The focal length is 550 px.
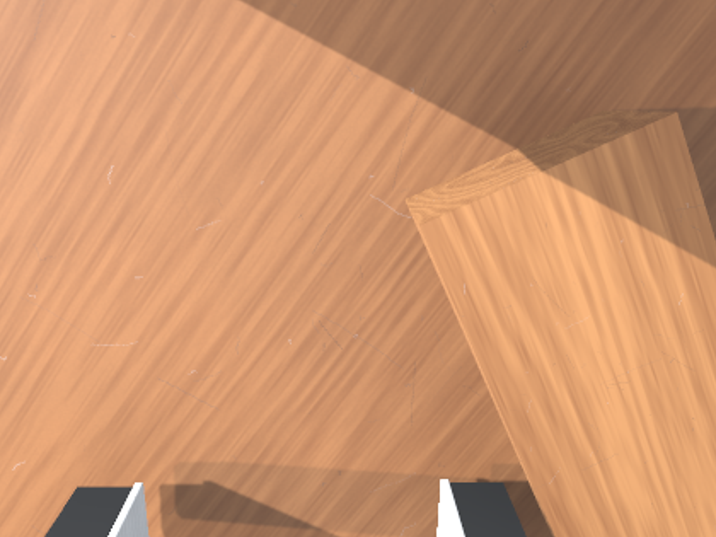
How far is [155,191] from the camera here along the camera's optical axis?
0.130 m

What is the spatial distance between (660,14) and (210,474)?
159mm

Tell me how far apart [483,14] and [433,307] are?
0.069 meters

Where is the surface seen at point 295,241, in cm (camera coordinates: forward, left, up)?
(13.4, 1.5, 0.7)

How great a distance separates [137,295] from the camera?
137mm

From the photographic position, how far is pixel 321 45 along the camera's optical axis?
121mm

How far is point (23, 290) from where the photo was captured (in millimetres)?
136

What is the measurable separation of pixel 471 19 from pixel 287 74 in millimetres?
43

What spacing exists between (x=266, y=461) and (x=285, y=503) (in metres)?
0.014

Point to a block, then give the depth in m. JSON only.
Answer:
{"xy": [614, 348], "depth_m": 0.110}

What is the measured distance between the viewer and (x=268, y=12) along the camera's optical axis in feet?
0.389

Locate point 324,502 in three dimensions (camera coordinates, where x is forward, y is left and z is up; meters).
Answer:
(0.155, 0.009, -0.065)

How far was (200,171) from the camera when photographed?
0.421ft

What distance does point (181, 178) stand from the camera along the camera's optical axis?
12.9 cm

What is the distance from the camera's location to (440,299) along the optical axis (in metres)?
0.138
